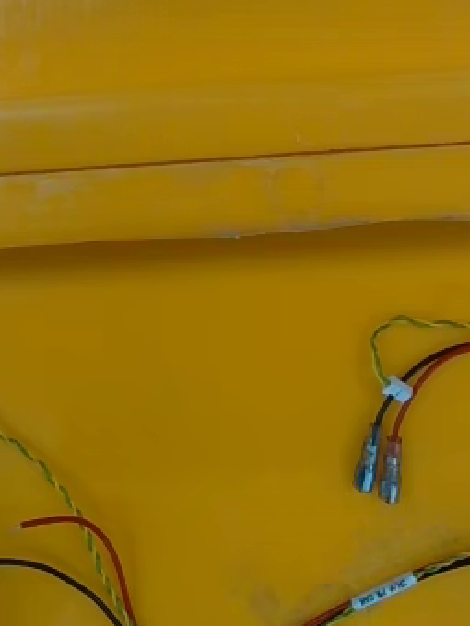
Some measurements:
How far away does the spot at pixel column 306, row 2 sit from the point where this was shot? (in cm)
~20.8cm.
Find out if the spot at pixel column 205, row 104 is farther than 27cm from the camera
Nope.
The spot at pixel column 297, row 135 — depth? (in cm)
~15.4cm.
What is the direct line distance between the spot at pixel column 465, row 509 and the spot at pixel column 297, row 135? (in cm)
~14.6cm.
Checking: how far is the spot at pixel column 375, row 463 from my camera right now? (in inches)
~9.1in.
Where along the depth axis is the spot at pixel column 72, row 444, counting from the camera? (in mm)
~237mm.
